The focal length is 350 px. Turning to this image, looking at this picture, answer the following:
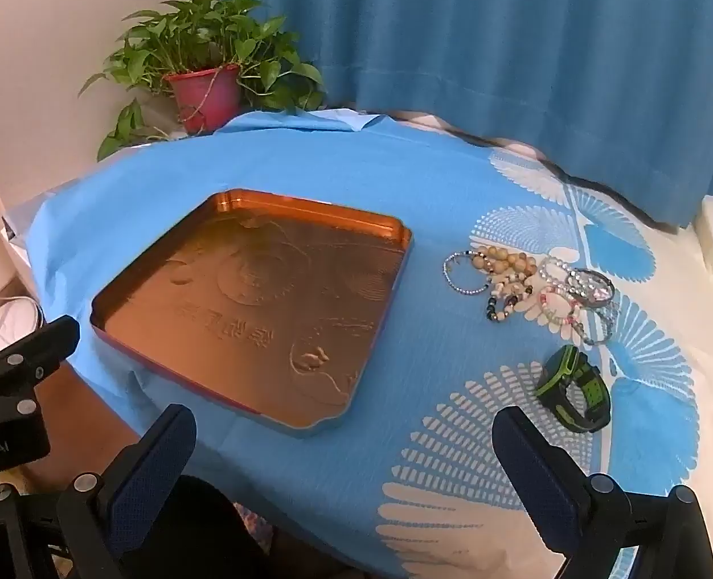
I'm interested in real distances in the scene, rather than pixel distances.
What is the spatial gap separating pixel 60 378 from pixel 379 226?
0.987m

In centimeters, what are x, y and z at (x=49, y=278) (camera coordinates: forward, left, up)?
(27.9, 33.9, 1.7)

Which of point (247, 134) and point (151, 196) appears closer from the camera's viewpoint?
point (151, 196)

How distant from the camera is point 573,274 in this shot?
35.3cm

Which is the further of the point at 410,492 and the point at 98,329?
the point at 98,329

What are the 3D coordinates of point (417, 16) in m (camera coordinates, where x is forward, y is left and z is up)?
(0.507, -0.120, 0.517)

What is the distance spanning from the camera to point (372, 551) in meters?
0.179

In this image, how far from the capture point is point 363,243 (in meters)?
0.361

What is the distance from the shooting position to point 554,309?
12.17 inches

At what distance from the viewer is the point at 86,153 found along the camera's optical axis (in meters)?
0.497

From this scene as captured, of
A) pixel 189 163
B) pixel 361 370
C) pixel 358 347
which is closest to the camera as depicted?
pixel 361 370

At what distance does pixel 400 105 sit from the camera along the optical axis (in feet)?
2.136

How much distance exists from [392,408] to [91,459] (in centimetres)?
80.9

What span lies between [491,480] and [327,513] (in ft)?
0.352

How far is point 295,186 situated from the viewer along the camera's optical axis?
0.445 metres

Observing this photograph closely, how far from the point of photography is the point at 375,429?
8.57 inches

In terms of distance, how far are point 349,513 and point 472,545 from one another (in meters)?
0.079

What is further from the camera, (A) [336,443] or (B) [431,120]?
(B) [431,120]

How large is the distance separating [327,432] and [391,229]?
22.7 cm

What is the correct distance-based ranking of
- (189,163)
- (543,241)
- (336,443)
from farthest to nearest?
(189,163) → (543,241) → (336,443)

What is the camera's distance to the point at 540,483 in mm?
69

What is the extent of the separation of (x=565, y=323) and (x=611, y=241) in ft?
0.801

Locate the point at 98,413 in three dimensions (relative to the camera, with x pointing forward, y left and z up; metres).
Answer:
(0.674, 0.656, -0.308)
